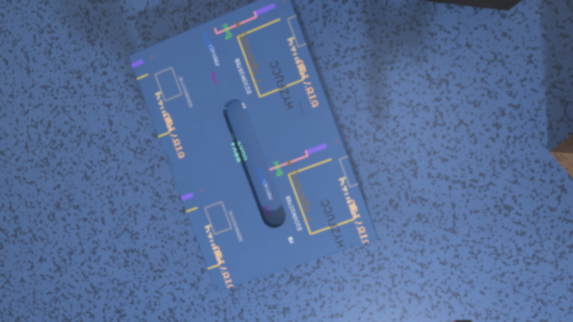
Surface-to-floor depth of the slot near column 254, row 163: 0.8 cm
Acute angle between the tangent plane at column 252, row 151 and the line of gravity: 90°
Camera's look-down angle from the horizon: 83°
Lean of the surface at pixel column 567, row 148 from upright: 0°
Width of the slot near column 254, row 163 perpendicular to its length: 1.2 cm
